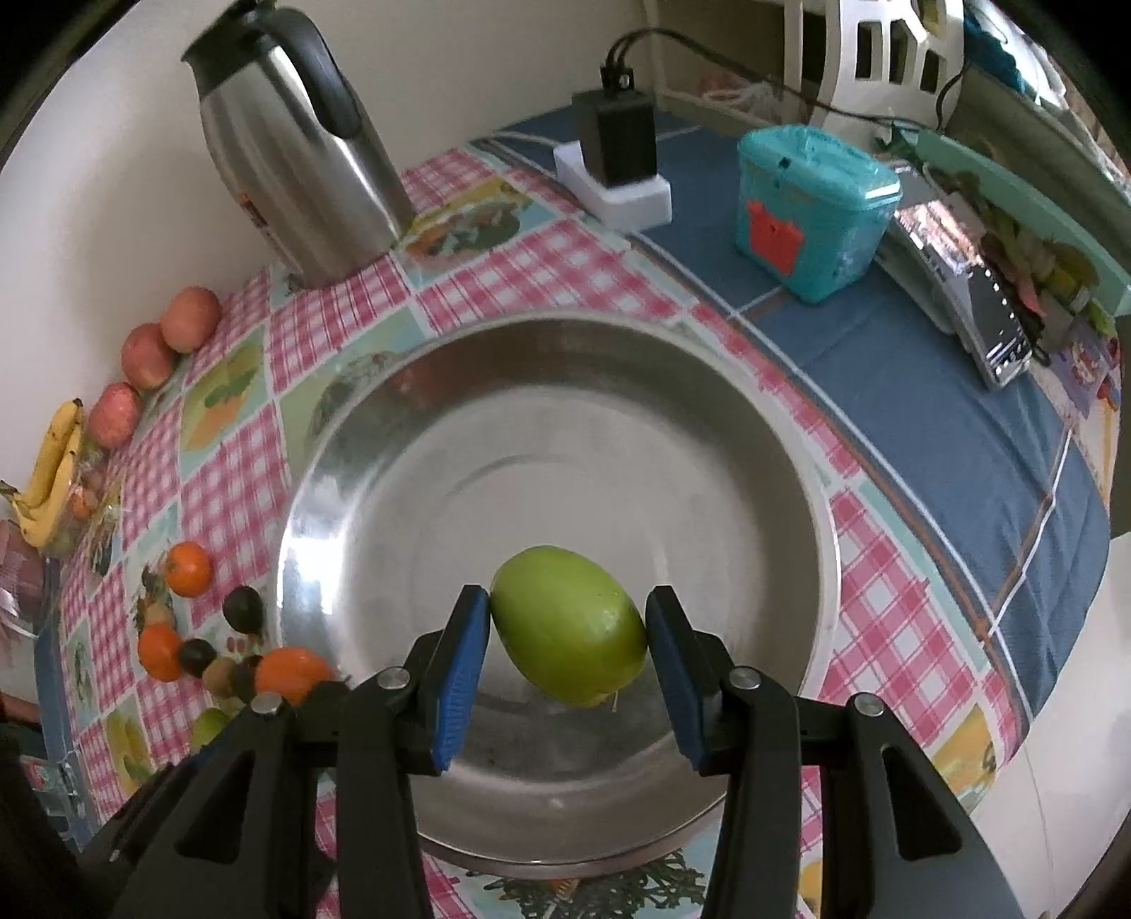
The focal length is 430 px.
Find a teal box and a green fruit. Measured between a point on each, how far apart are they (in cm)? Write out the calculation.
Teal box: at (813, 211), depth ≈ 15.3 cm
Green fruit: at (570, 634), depth ≈ 10.9 cm
Gap across the image ≈ 21.0 cm
Depth gap = 15.3 - 10.9 = 4.4 cm
Total distance = √(gap across the image² + depth gap²) = √(21.0² + 4.4²) = 21.5 cm
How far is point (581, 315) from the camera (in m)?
0.18
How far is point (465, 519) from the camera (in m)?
0.19
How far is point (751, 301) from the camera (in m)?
0.21
